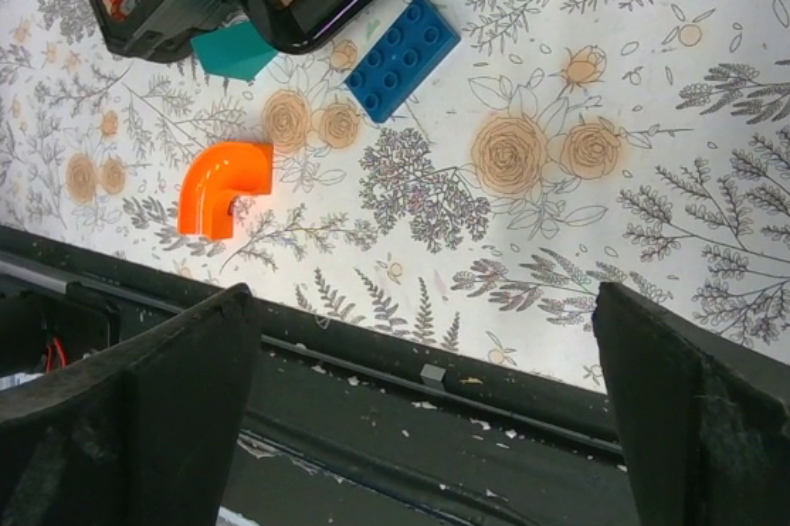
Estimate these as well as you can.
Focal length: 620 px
[INFO] the blue block forward distance from tips along the gripper's pointing direction (inches): 8
